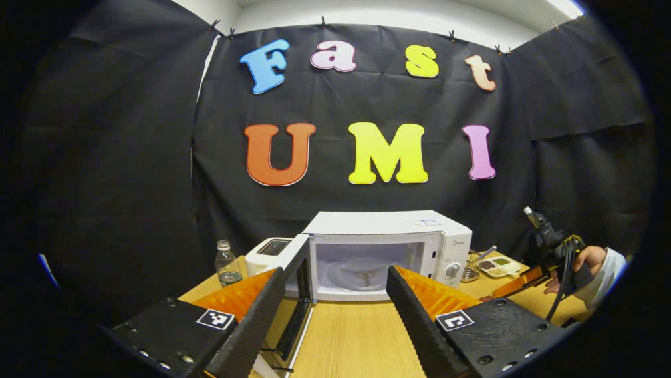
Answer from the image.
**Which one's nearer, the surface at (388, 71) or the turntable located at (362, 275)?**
The turntable located at (362, 275).

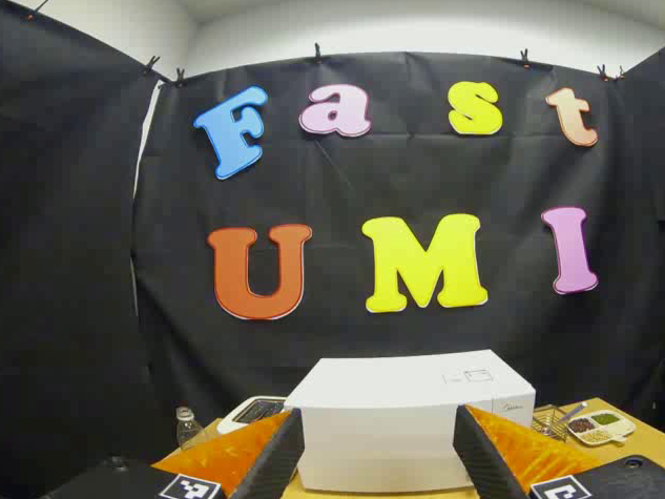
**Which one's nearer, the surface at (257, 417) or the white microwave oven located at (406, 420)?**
The white microwave oven located at (406, 420).

